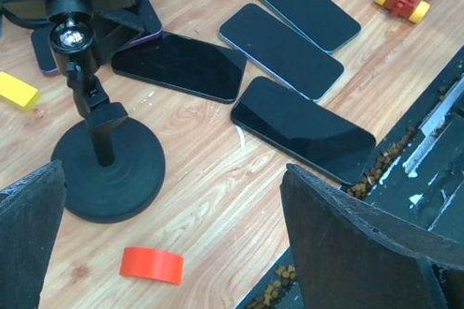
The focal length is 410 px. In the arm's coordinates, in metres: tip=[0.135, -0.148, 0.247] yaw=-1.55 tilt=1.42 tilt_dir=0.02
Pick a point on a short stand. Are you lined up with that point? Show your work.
Short stand: pixel (106, 166)
Going straight down, the gripper lands at: (166, 276)
Error right in the picture ≈ -0.058 m
Error up in the picture ≈ 0.095 m
Picture right, in the arm's axes = (cos(yaw), sin(yaw)) = (cos(-1.55), sin(-1.55)) = (0.021, -1.000)
Picture up, in the arm's axes = (-sin(yaw), cos(yaw)) = (1.000, 0.021)
Move = error right × picture right + error up × picture up = -0.058 × (0.021, -1.000) + 0.095 × (1.000, 0.021) = (0.094, 0.060) m
Goal = tip + move = (0.135, -0.148) + (0.094, 0.060) = (0.229, -0.088) m
Distance to move = √(0.094² + 0.060²) = 0.112 m
Lined up (within 0.02 m)? 0.112 ≥ 0.02, so no
